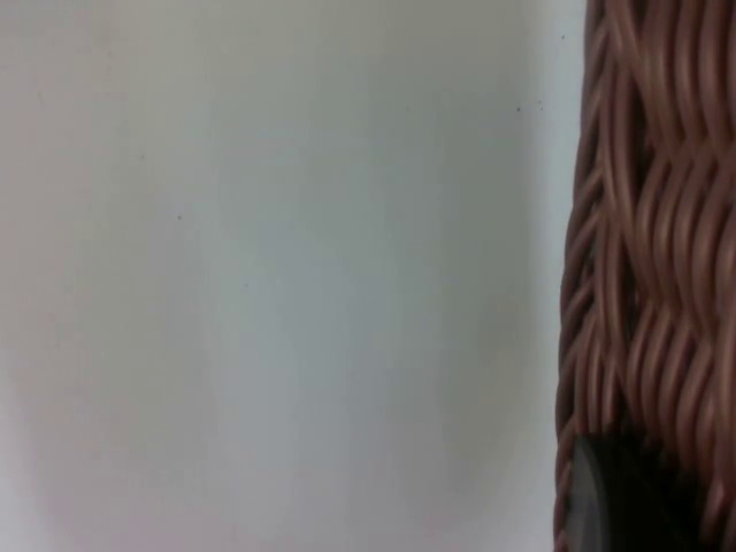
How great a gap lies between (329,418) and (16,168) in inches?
5.31

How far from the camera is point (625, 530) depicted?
0.273ft

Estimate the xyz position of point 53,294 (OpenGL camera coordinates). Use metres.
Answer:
(-0.097, -0.002, -0.216)

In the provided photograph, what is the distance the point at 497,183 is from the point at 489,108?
3.0 centimetres

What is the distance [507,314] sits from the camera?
0.981 feet

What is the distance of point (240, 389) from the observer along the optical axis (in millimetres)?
248

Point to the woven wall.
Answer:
[656,229]

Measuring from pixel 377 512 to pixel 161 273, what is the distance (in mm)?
129

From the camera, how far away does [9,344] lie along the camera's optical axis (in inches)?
8.34

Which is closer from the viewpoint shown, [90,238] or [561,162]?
[90,238]

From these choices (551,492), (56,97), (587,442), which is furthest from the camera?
(551,492)

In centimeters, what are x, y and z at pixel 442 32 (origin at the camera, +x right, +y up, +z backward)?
(2.6, 9.5, -26.4)

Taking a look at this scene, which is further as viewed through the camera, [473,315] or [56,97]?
[473,315]

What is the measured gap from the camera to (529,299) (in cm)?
30.4

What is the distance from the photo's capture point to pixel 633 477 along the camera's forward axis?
98 millimetres

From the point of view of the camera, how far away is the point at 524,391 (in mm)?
310

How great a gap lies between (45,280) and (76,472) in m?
0.06

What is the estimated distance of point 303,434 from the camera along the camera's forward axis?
0.26 m
